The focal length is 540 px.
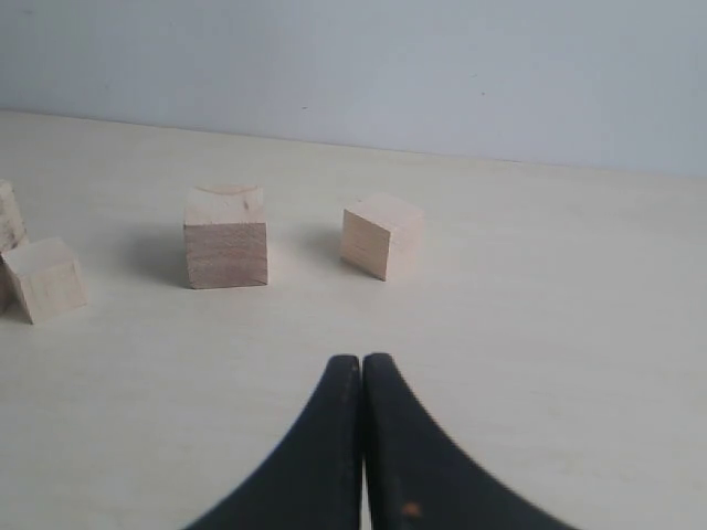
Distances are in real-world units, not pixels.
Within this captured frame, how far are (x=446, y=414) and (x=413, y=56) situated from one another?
413 mm

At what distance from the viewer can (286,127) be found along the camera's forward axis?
673 millimetres

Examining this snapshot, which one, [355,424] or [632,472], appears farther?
[632,472]

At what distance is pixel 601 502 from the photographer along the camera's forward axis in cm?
30.3

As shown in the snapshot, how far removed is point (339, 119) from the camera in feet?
2.169

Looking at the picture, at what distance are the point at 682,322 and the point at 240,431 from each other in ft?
1.161

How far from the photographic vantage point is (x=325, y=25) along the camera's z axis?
1.959 feet

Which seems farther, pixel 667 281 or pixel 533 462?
pixel 667 281

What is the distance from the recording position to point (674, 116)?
2.063 ft

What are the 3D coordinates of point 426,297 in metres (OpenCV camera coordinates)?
(0.061, 0.044, 0.440)

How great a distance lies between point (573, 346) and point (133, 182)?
1.414 feet

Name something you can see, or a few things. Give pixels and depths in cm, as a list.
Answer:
- second-largest cube (227,237): 40.6 cm

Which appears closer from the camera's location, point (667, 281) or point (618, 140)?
point (667, 281)

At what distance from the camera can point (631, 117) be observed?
633 millimetres

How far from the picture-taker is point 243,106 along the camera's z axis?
662 mm

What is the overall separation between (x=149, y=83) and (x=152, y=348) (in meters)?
0.402

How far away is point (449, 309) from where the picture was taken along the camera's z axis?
429 millimetres

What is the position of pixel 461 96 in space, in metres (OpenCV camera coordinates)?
(0.127, -0.169, 0.632)
